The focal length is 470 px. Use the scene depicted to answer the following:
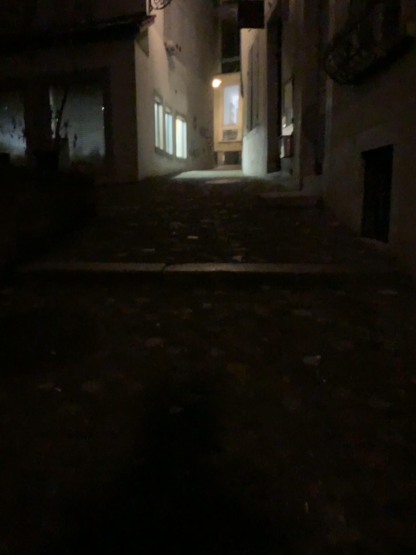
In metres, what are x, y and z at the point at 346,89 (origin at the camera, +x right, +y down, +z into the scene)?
(1.32, -1.73, 4.41)

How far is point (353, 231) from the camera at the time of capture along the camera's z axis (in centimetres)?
428

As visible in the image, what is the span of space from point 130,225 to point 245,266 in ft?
5.23

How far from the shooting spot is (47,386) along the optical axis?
2.08m

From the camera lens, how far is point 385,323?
2.62 metres

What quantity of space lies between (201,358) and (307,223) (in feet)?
8.71

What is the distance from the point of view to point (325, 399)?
6.60ft

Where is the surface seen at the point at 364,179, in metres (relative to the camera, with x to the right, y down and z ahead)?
(1.40, -0.81, 4.14)

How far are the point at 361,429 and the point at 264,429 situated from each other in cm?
38

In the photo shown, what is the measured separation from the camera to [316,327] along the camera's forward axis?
8.50 feet

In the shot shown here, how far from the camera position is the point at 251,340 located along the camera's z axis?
2471 mm

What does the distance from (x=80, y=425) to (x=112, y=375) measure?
0.35m

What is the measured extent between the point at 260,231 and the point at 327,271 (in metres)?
1.14

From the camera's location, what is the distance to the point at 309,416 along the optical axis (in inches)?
75.3

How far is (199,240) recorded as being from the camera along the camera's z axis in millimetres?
4012

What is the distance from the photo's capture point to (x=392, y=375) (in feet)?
7.07

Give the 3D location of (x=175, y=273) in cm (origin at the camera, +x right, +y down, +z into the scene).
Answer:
(-22, 1, 327)
